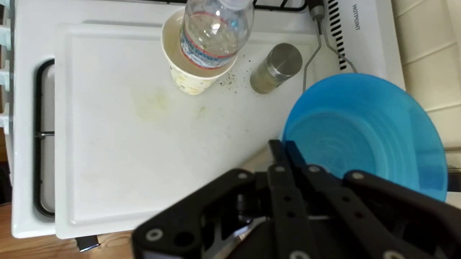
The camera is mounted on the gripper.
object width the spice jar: 3.9cm
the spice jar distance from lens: 33.3cm
